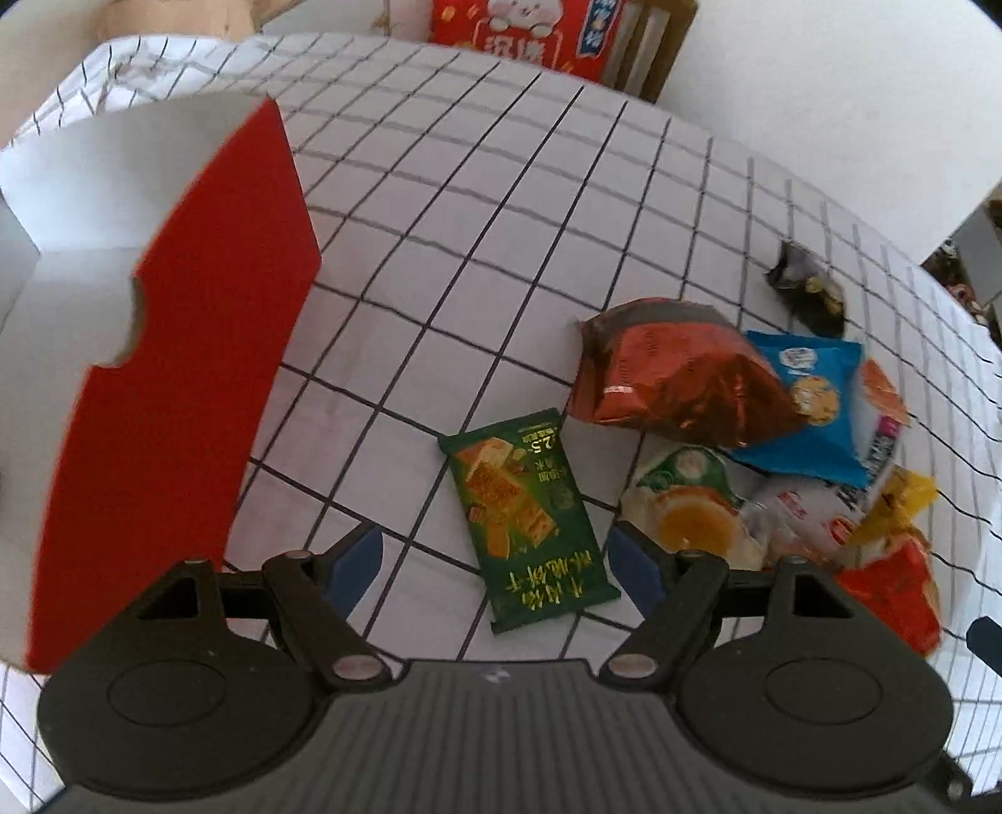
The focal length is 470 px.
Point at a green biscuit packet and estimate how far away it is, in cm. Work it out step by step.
Pixel: (526, 520)
Endpoints: (501, 422), (557, 617)
Apparent size = √((557 - 501)² + (617 - 422)²) = 203 px
Real size ≈ 8.4 cm
Depth = focal length · real size / apparent size = 470 · 8.4 / 203 = 19.4 cm
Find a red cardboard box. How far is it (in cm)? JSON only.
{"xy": [175, 389], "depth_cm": 12.7}
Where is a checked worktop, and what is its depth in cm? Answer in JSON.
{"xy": [489, 219], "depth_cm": 24.8}
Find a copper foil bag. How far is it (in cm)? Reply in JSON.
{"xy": [670, 375], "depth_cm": 16.0}
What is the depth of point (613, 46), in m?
0.649
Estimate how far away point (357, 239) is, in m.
0.236
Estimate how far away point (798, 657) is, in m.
0.050
